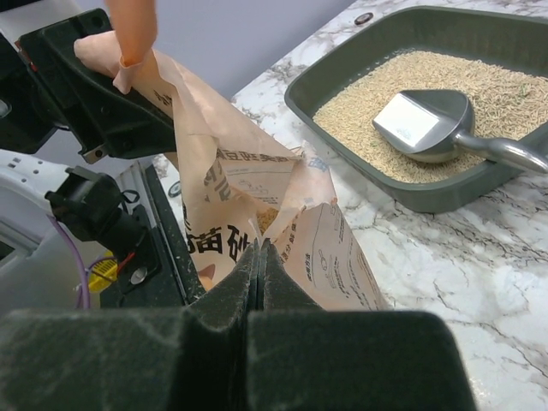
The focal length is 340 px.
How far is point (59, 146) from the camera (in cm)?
71.0
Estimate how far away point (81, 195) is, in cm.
45.6
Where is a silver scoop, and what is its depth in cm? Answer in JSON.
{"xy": [426, 124], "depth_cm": 36.3}
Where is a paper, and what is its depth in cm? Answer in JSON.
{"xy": [238, 173], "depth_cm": 17.6}
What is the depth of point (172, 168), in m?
0.692
